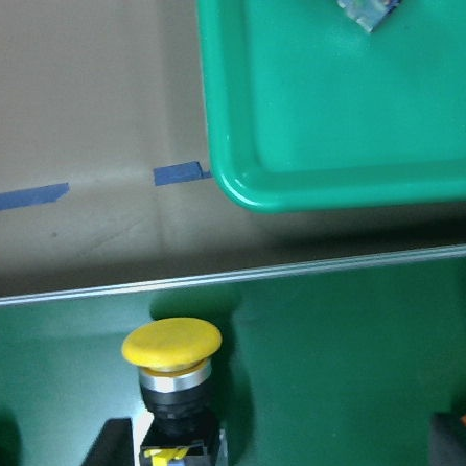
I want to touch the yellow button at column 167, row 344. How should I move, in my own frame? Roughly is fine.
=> left: 4 centimetres, then up: 2 centimetres, then forward: 4 centimetres
